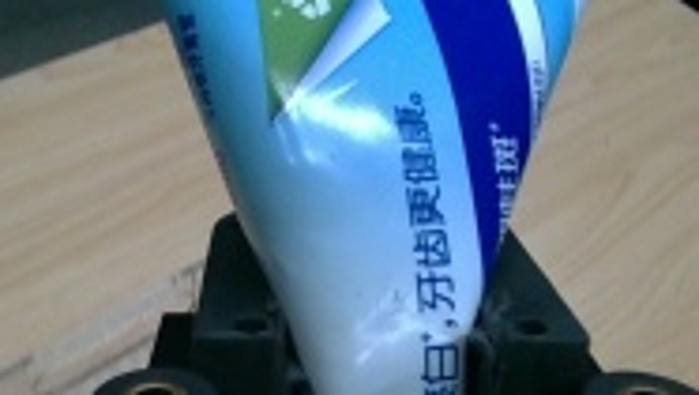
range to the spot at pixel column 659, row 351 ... 38.4 cm.
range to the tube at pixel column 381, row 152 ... 7.9 cm.
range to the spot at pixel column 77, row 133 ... 41.3 cm.
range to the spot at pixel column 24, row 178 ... 38.8 cm.
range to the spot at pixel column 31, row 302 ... 34.5 cm.
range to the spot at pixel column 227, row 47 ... 7.6 cm.
